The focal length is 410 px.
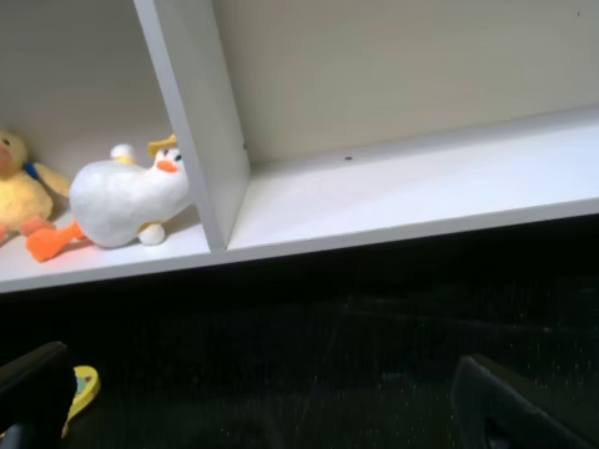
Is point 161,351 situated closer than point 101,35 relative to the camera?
Yes

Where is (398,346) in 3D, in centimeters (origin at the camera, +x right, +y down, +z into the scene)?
(7.5, 9.3, 31.9)

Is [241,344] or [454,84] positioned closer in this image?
[241,344]

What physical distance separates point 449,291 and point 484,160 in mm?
124

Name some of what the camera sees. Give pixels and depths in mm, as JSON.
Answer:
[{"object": "white duck plush", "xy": [127, 201], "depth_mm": 325}]

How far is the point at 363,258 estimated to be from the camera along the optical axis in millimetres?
421

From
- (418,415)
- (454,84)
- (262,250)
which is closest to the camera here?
(418,415)

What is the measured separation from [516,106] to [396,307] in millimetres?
274

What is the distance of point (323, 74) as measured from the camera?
1.446 feet

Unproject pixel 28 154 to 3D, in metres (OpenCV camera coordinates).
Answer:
(-0.305, -0.079, 0.435)

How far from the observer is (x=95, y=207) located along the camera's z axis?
1.069ft

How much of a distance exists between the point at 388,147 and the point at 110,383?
361mm

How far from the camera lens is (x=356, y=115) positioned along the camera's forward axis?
0.464m

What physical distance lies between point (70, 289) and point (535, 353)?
1.520ft

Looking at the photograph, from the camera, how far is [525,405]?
0.253 ft

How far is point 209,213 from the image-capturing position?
11.93 inches

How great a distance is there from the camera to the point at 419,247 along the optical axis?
16.72 inches

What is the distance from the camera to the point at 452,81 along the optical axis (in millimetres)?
450
